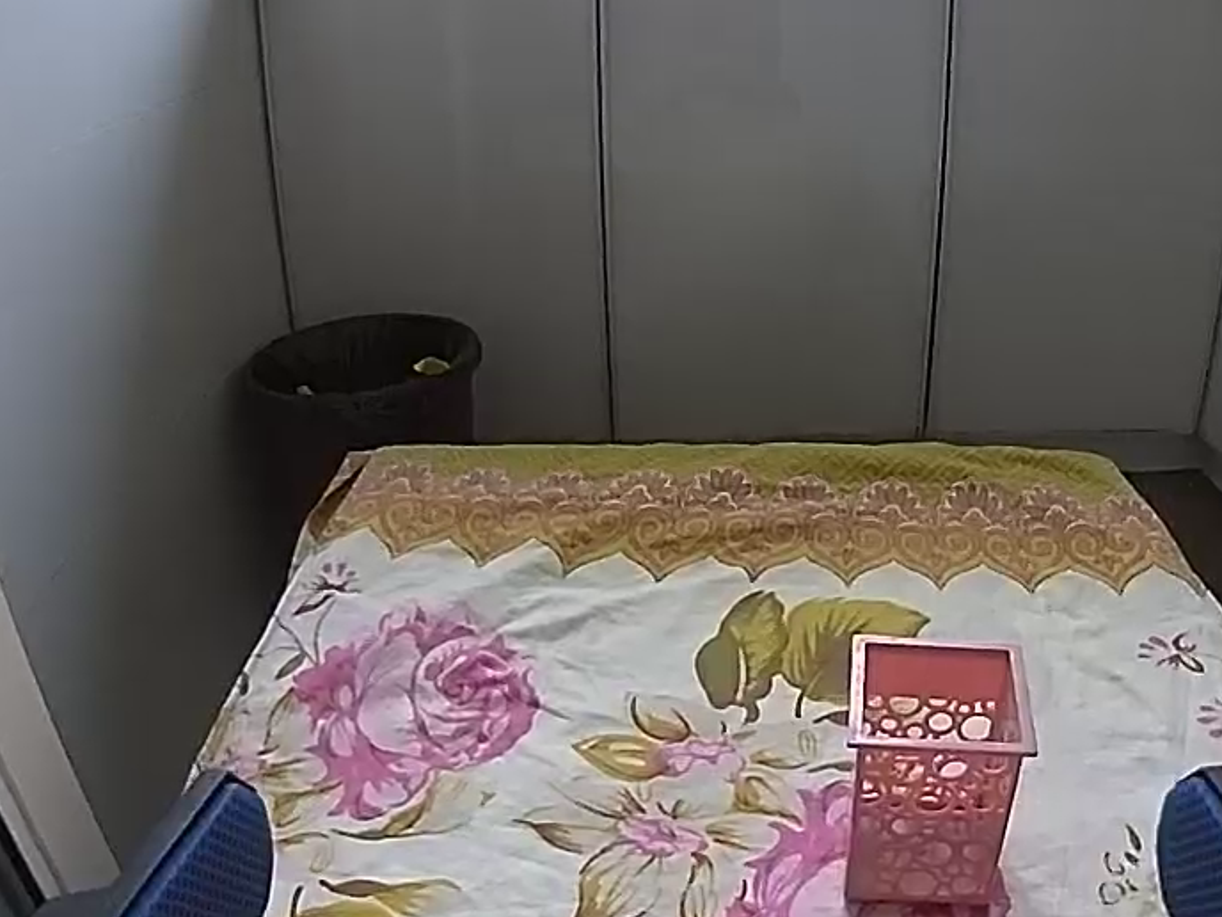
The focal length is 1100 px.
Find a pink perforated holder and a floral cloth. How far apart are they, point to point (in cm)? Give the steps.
Pink perforated holder: at (952, 821), depth ≈ 45.0 cm
Floral cloth: at (558, 805), depth ≈ 53.1 cm
Difference in the image plane ≈ 18.2 cm
Depth difference = 53.1 - 45.0 = 8.1 cm
Total distance = √(difference in the image plane² + depth difference²) = √(18.2² + 8.1²) = 19.9 cm
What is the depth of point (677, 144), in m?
1.22
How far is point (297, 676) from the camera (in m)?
0.60
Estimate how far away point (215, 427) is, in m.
1.04
